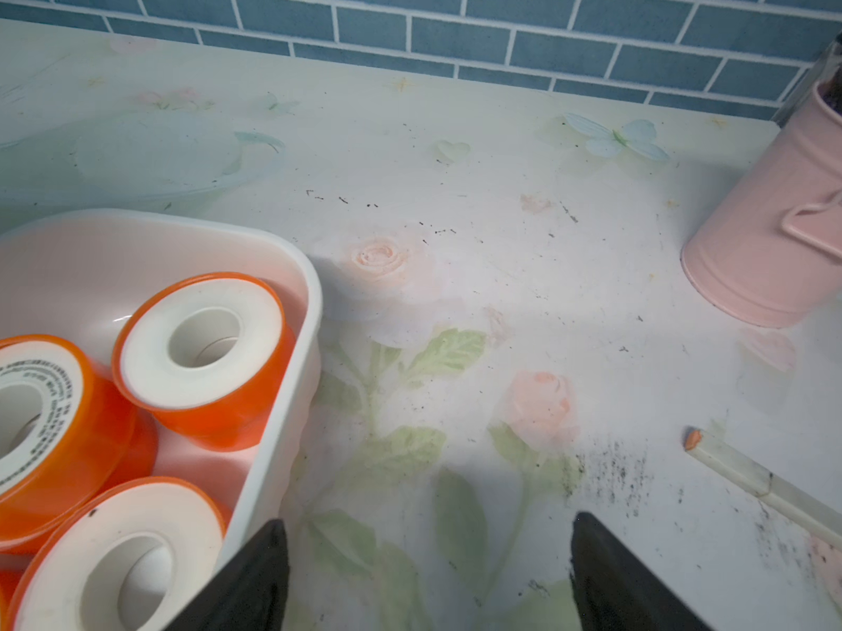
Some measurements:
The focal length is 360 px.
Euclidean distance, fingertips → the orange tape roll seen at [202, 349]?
5.8 inches

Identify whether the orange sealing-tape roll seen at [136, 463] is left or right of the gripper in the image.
left

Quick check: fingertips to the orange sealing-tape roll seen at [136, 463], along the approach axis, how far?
2.2 inches

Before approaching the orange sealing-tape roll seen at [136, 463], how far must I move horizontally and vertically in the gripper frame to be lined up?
left: 5.2 inches, down: 1.5 inches

